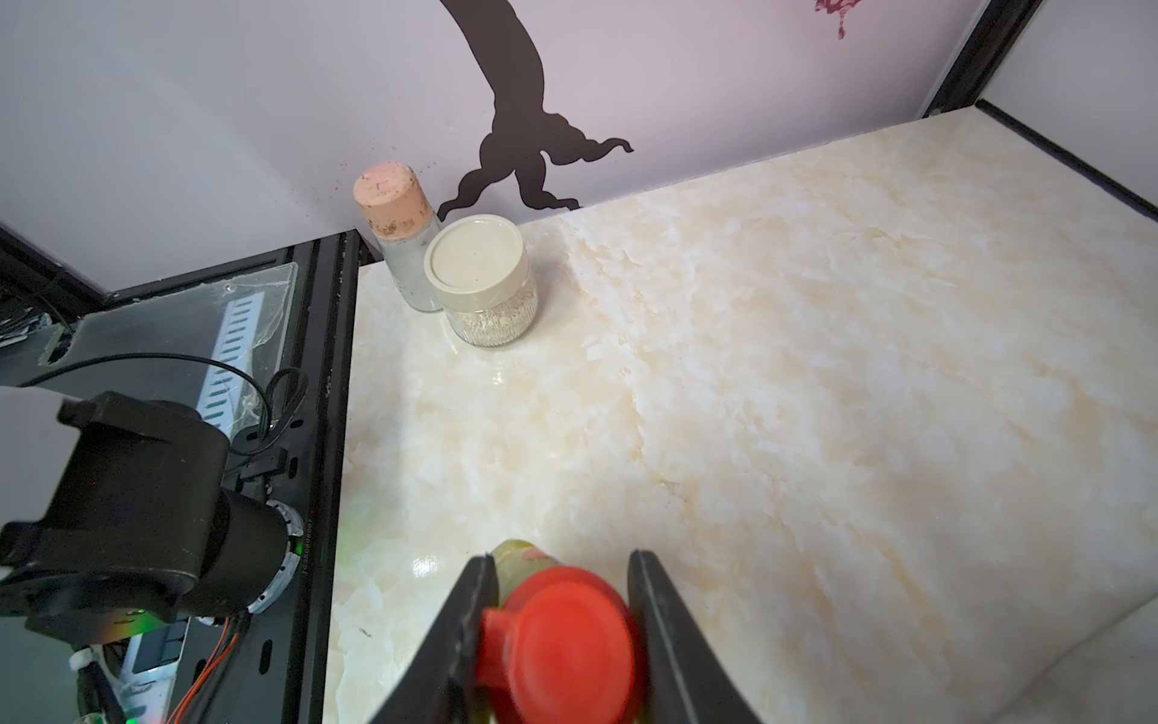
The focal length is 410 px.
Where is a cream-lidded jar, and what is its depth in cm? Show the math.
Location: (476, 262)
Endpoints: (436, 293), (530, 268)
Apparent size = sqrt((530 - 436)^2 + (293 - 268)^2) = 97 px
True size ≈ 7.2 cm
Depth = focal length * true size / apparent size = 410 * 7.2 / 97 = 30.4 cm
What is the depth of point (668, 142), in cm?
46.6
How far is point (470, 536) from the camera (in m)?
0.273
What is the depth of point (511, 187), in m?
0.466
